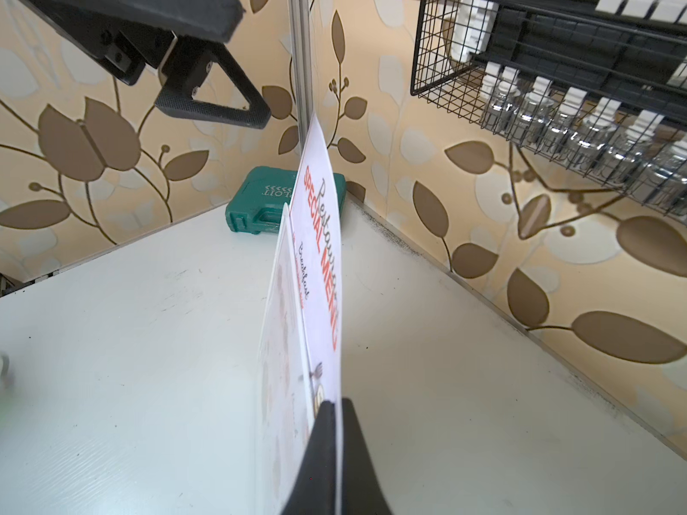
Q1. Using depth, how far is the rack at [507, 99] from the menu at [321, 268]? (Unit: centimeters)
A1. About 22.4 centimeters.

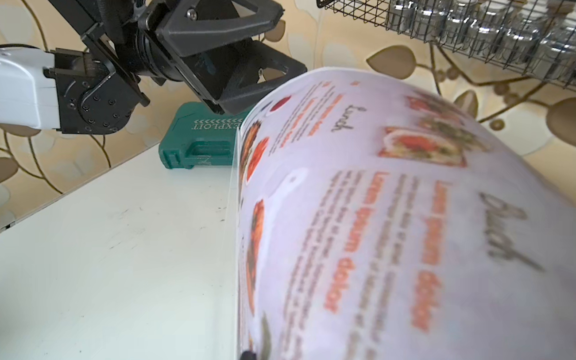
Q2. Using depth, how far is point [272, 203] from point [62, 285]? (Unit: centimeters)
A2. About 57.1 centimeters.

